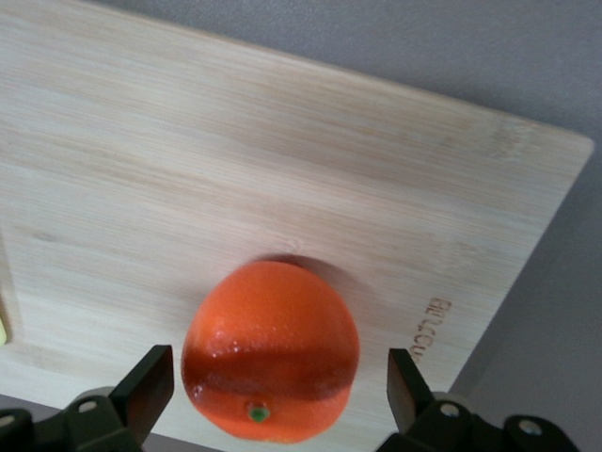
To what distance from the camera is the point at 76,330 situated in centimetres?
20.4

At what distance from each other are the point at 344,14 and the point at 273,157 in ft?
0.200

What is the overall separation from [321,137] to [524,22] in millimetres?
86

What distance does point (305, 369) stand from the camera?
13.2 cm

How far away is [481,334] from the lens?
181 millimetres

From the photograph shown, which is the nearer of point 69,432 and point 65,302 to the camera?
point 69,432

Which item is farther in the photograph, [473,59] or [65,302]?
[65,302]

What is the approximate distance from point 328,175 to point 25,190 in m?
0.141

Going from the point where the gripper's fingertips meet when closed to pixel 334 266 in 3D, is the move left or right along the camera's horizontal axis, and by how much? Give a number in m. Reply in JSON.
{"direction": "right", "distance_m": 0.025}

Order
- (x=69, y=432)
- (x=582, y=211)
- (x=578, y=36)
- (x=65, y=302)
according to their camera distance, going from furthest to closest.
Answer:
(x=65, y=302)
(x=582, y=211)
(x=578, y=36)
(x=69, y=432)

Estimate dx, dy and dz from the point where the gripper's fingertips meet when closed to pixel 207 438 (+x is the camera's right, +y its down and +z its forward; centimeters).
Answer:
(-5.2, 7.2, 7.0)

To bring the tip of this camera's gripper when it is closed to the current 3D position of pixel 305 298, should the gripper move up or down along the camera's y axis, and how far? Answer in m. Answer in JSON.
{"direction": "up", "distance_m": 0.036}

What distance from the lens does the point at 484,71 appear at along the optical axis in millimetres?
142

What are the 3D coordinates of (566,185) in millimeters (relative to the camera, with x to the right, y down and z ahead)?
(106, -18, 146)

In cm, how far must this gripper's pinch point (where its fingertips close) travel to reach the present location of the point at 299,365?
3.6

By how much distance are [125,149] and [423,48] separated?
0.425 feet

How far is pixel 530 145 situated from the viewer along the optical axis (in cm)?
14.1

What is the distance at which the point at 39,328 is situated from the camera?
20.6 centimetres

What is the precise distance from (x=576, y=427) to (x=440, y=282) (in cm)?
14.3

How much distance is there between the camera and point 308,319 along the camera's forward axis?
13.6cm

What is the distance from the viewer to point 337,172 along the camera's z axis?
0.152m

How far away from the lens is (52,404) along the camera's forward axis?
9.21 inches

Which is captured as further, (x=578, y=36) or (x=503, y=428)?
(x=578, y=36)

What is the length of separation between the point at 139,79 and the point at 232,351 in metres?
0.112

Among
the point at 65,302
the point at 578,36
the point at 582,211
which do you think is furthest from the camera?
the point at 65,302

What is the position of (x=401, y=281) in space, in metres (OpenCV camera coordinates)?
(0.046, 0.024, 0.171)

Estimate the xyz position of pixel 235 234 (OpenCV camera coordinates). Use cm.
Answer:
(-3.2, 0.2, 16.9)
